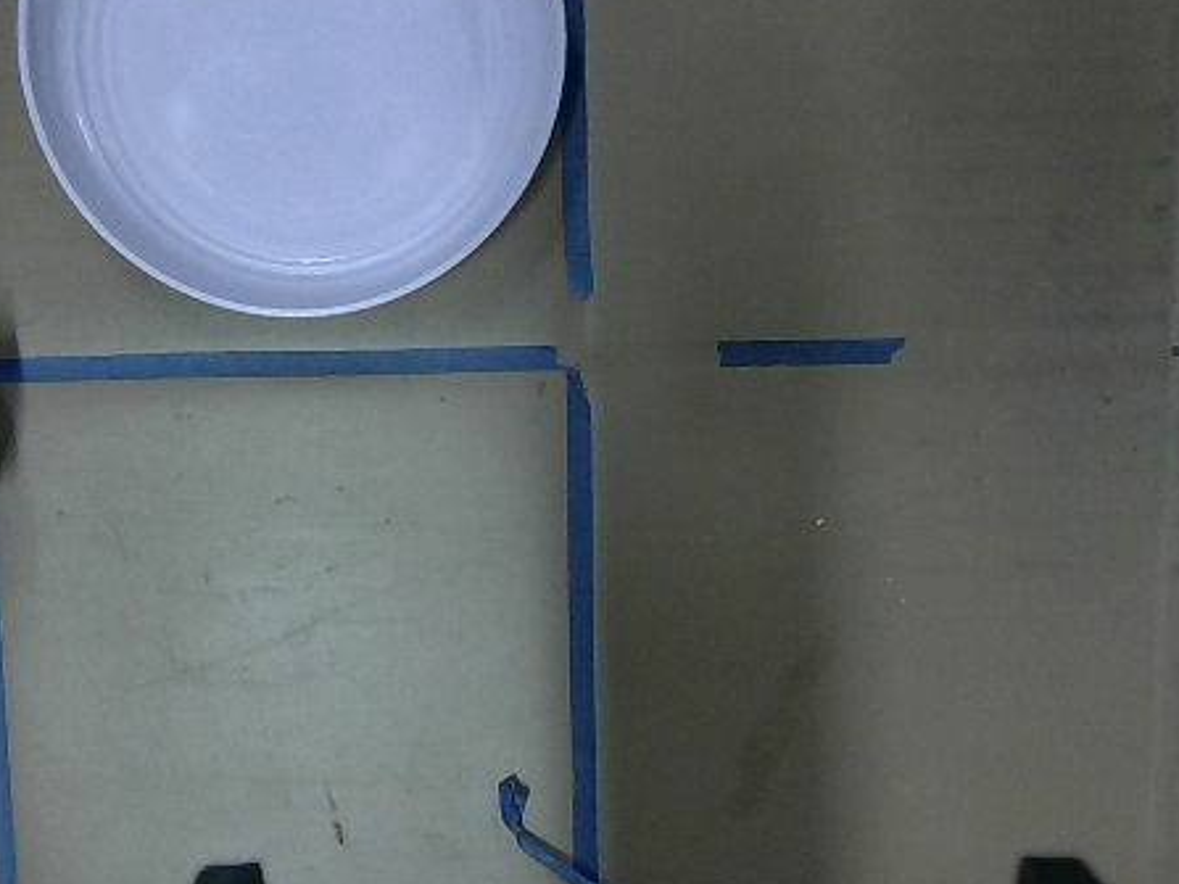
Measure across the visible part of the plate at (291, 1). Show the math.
Physical span ≈ 19.9 cm
Opposite edges: (19, 56), (563, 56)
Apparent span = 563 - 19 = 544 px
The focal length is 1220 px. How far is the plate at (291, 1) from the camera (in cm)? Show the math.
Depth = focal length · physical span / apparent span = 1220 · 19.9 / 544 = 44.6 cm
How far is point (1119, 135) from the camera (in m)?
0.48
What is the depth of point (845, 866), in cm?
51.3
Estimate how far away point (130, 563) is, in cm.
49.2
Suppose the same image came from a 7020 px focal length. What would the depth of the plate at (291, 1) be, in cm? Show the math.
Depth = focal length · physical span / apparent span = 7020 · 19.9 / 544 = 256.8 cm
